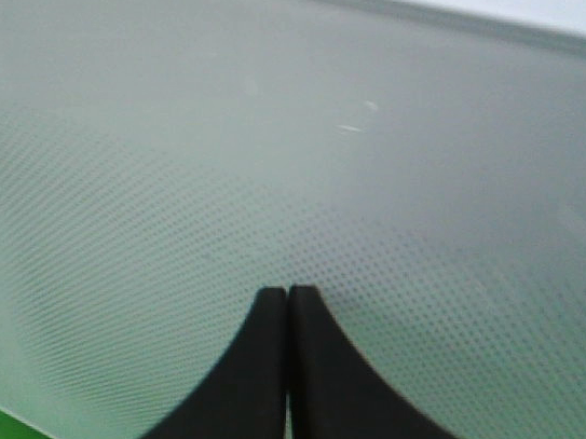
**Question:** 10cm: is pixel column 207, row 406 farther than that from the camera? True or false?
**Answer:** false

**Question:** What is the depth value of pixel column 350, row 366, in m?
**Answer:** 0.086

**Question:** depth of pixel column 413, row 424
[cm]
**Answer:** 7.1

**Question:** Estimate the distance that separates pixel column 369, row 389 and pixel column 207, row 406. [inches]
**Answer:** 0.9

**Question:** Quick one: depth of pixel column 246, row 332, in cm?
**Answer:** 9.7

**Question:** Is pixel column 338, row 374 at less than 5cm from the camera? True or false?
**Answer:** false

